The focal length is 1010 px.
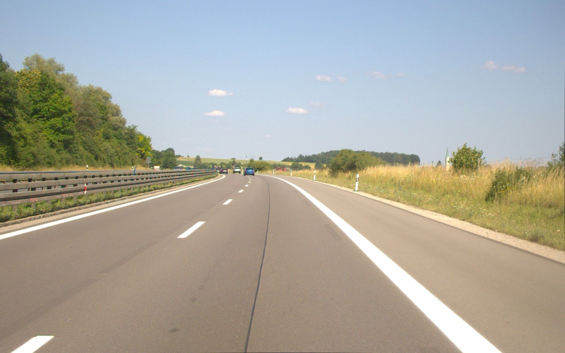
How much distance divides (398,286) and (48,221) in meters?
15.6

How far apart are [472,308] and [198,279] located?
13.0 feet

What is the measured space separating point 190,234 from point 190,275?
25.7ft

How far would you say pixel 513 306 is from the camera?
11085 mm

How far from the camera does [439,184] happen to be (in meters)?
50.0

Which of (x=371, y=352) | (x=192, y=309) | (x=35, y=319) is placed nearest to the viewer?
(x=371, y=352)

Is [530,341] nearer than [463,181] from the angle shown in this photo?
Yes

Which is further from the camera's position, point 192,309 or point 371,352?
point 192,309

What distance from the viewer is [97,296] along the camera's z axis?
1157cm

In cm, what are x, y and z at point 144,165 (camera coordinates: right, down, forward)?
(-706, -40, 5231)

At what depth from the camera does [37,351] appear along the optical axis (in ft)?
26.7

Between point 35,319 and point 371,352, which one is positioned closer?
point 371,352

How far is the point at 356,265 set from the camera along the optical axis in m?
15.2

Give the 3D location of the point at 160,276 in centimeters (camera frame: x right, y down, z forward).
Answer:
(-162, 139, 1361)

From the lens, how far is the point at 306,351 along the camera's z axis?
8303 millimetres

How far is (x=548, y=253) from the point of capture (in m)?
17.9

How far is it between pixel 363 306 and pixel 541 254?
24.9 ft

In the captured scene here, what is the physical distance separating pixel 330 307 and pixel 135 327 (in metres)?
2.37

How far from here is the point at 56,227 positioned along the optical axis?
76.7 feet

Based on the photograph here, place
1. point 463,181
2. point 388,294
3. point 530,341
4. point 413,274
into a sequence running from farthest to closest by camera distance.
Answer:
1. point 463,181
2. point 413,274
3. point 388,294
4. point 530,341

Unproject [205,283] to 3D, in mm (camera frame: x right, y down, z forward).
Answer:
(-961, 1397, 12871)

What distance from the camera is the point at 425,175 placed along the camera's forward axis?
55.9 metres

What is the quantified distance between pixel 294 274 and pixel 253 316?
3.82 meters
